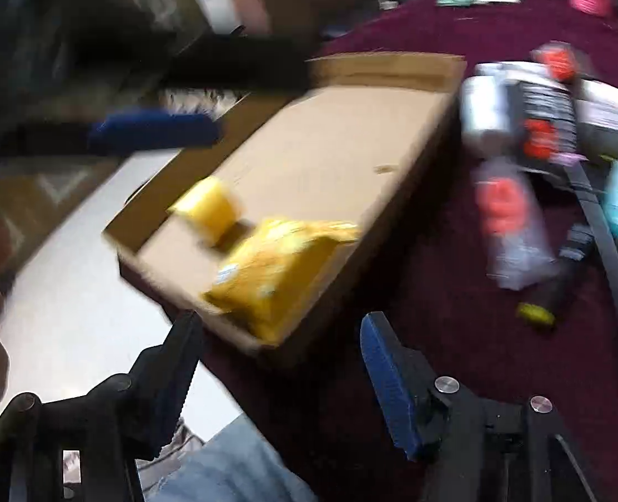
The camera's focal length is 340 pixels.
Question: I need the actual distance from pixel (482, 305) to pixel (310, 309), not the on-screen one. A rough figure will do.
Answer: Around 4 inches, point to point.

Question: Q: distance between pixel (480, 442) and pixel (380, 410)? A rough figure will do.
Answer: I get 4 inches.

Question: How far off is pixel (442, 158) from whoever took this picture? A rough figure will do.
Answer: Roughly 9 inches from the viewpoint.

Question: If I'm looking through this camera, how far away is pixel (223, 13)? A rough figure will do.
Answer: Estimated at 102 inches.

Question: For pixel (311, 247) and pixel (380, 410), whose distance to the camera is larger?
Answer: pixel (311, 247)

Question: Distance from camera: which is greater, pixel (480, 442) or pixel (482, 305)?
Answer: Pixel (482, 305), it's more distant.

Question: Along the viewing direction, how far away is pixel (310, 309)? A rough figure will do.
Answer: It's about 6 inches away.

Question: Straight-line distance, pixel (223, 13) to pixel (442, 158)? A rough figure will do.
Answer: Looks like 130 inches.

